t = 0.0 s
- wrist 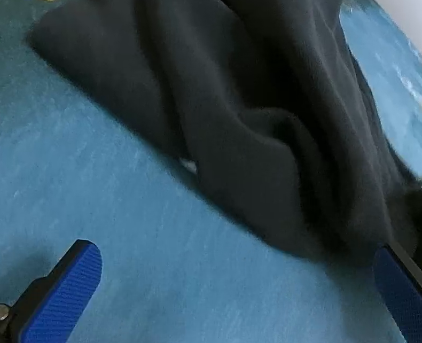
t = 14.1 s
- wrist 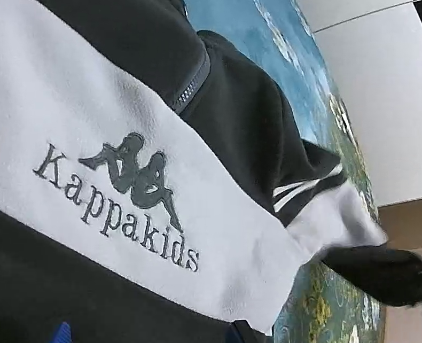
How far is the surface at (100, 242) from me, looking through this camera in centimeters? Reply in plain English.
Looks like 16.7 cm.
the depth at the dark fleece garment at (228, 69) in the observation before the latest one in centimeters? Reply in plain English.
Estimated at 21.6 cm.
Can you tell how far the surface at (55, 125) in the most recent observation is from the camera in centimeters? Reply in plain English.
About 16.6 cm from the camera.
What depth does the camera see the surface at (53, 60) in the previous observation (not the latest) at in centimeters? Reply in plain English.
Maybe 18.8 cm.
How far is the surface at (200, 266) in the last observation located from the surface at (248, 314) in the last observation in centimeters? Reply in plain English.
Somewhere around 7.2 cm.
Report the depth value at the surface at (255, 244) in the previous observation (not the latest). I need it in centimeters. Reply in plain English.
Roughly 20.7 cm from the viewpoint.
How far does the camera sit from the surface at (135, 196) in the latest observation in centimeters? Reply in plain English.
Maybe 20.0 cm.
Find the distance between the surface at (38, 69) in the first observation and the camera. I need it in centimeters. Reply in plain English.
It's 18.2 cm away.
